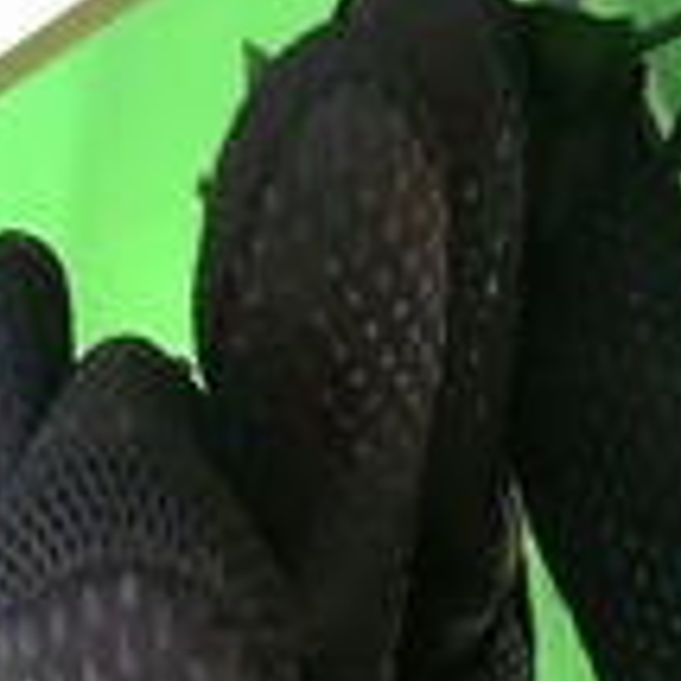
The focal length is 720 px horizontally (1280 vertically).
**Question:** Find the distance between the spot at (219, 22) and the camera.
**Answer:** 112.0 centimetres.

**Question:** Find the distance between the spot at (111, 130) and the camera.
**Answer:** 110.6 centimetres.

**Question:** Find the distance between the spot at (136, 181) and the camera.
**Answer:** 111.8 centimetres.

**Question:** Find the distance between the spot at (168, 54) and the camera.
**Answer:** 111.2 centimetres.

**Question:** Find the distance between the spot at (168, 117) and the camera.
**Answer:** 111.9 centimetres.

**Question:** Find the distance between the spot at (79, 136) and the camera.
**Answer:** 109.9 centimetres.

